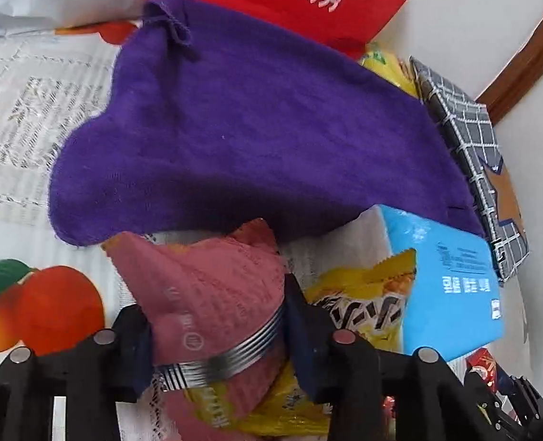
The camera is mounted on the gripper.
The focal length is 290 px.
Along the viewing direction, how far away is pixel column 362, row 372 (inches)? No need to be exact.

The estimated depth of pixel column 362, row 372 from the camera is 3 in.

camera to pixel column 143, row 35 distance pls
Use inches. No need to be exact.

Pixel column 143, row 35 lies at roughly 6 in from the camera.

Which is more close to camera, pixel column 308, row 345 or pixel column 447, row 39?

Weighing pixel column 308, row 345 against pixel column 447, row 39 for camera distance, the nearer is pixel column 308, row 345.

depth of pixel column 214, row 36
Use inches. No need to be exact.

The image puts pixel column 214, row 36 at a depth of 9 in.

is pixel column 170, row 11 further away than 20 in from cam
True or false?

false

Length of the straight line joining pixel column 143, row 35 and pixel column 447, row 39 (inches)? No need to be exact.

The straight-line distance between pixel column 143, row 35 and pixel column 447, row 39 is 21 in.

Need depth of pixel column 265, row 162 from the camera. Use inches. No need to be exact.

Looking through the camera, pixel column 265, row 162 is about 7 in away.

